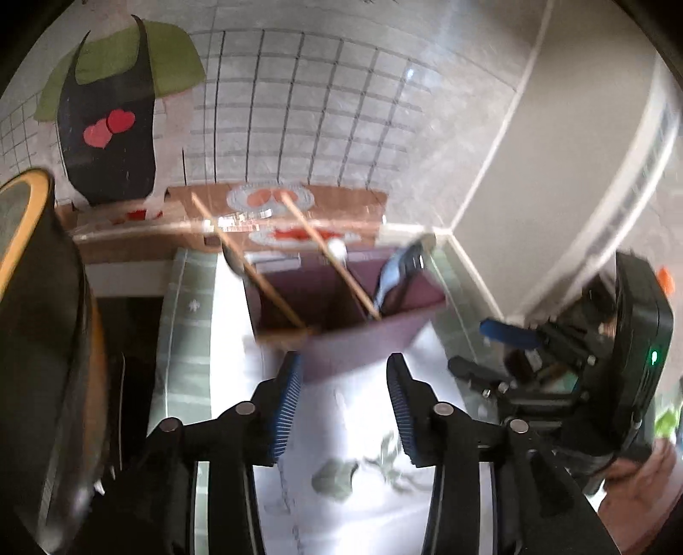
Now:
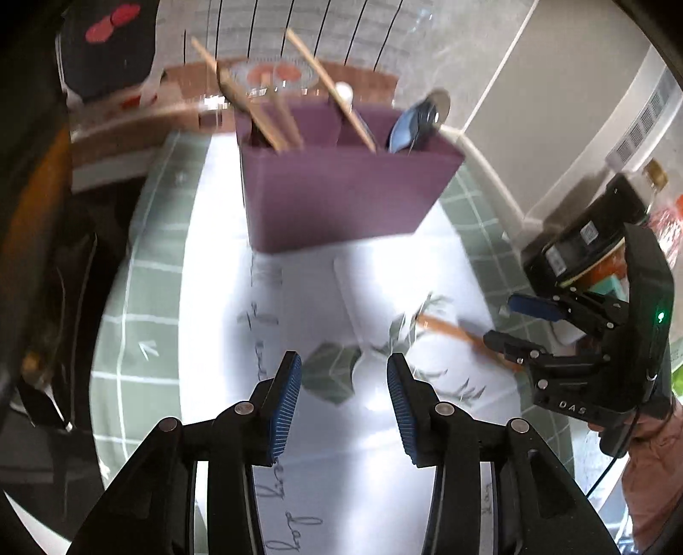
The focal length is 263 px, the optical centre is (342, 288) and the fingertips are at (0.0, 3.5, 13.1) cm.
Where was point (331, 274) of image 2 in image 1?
[333, 402]
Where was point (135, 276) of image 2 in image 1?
[170, 408]
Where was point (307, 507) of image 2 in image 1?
out of view
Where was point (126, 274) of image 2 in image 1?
[161, 402]
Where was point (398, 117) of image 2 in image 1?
[387, 260]
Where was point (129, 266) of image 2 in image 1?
[164, 397]
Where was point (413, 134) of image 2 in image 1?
[401, 274]
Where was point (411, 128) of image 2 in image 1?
[399, 267]
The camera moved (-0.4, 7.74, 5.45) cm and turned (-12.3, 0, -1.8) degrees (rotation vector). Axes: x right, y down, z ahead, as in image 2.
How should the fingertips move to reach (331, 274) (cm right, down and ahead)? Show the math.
Same point in image 1: (333, 402)
Lens distortion: too large to triangulate
Depth ~ 23.2 cm
Right of the camera = (x - centre x) * depth / focal length = (331 - 342) * 23.2 / 263 = -1.0 cm
Down from the camera = (y - centre y) * depth / focal length = (274 - 288) * 23.2 / 263 = -1.2 cm
From the fingertips = (right, down, depth) - fingertips = (-1.0, -1.2, 23.2) - (0.0, 3.5, 13.1) = (-1.0, -4.7, 10.1) cm
Between the fingers? no
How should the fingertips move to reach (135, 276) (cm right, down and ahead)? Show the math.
Same point in image 1: (170, 408)
Lens distortion: too large to triangulate
Depth ~ 16.7 cm
Right of the camera ~ -17.1 cm
Down from the camera ~ -1.0 cm
From the fingertips = (right, down, depth) - fingertips = (-17.1, -1.0, 16.7) - (0.0, 3.5, 13.1) = (-17.1, -4.5, 3.6) cm
Between the fingers? no
